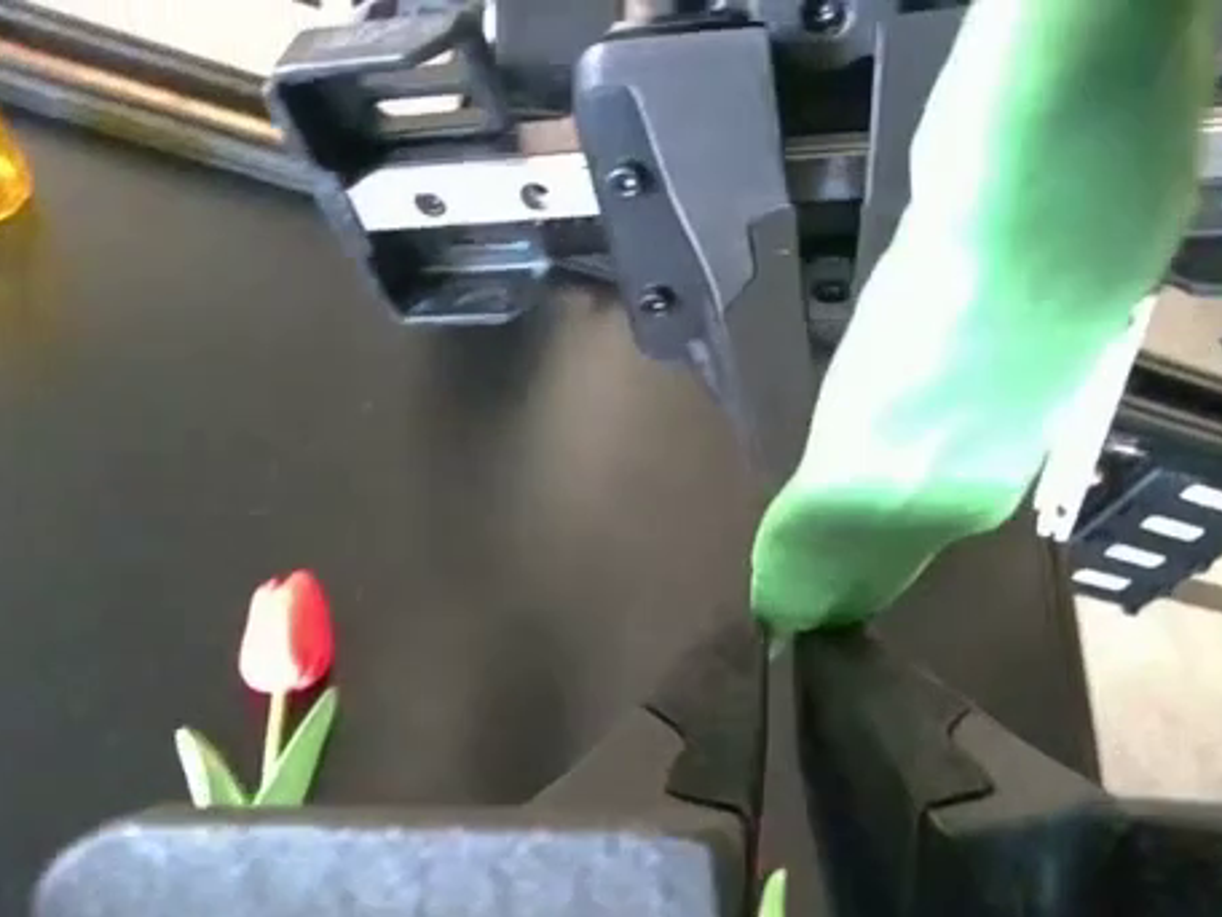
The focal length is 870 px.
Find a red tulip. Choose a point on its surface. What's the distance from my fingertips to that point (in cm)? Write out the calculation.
Where the fingertips would meet: pixel (785, 642), depth ≈ 11.0 cm
Red tulip: pixel (285, 642), depth ≈ 34.9 cm
Forward = object depth − fingertip depth = 34.9 − 11.0 = 23.9 cm
Right of the fingertips ≈ -18.0 cm
Down from the fingertips ≈ 4.2 cm
Total distance = √(forward² + right² + down²) = √(23.9² + (-18.0)² + 4.2²) = 30.2 cm
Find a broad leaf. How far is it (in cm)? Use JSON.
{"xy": [285, 786], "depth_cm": 33.6}
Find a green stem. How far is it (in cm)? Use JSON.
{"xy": [280, 698], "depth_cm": 35.4}
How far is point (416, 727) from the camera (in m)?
0.369
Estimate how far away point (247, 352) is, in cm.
44.8
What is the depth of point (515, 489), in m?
0.448
